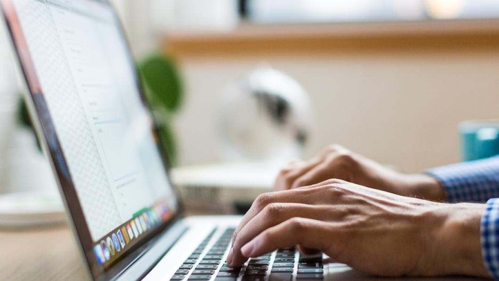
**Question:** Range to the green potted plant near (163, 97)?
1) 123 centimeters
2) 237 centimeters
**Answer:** 1

